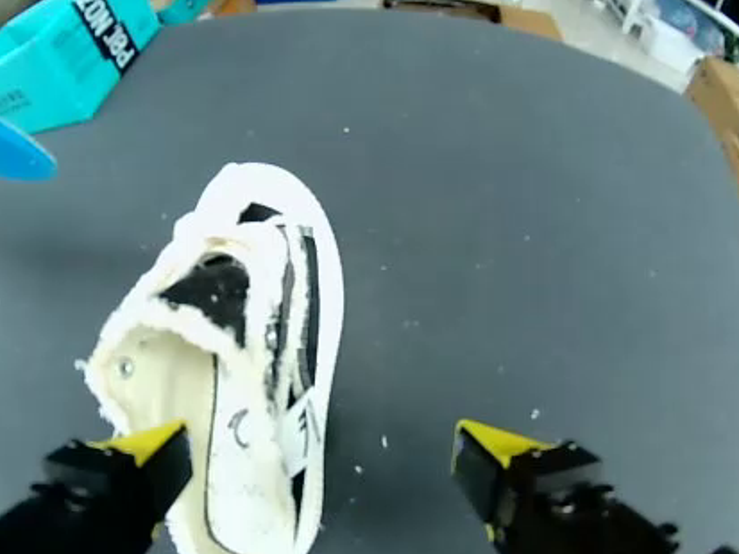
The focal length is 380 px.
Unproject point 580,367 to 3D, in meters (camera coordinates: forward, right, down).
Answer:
(0.225, 0.148, 0.060)

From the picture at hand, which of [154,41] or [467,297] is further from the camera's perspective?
[154,41]

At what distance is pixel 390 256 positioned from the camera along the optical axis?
258 mm

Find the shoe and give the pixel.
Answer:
[231, 383]

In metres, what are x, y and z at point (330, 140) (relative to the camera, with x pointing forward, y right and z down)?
(0.303, -0.031, -0.116)

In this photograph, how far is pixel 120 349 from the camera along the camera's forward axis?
5.24 inches

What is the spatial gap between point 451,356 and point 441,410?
3.4 centimetres

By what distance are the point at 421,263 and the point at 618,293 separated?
16.1 centimetres

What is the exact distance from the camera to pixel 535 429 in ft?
0.690

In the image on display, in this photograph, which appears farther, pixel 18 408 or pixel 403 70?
pixel 403 70

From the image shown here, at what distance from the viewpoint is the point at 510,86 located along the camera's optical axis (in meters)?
0.335

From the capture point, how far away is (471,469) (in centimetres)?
9.2

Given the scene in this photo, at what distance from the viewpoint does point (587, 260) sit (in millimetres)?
256

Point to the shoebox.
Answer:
(70, 41)

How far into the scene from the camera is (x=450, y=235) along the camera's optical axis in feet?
0.868

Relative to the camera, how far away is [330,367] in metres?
0.225

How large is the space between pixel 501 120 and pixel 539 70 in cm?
12.2

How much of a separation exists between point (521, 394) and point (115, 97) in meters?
0.540
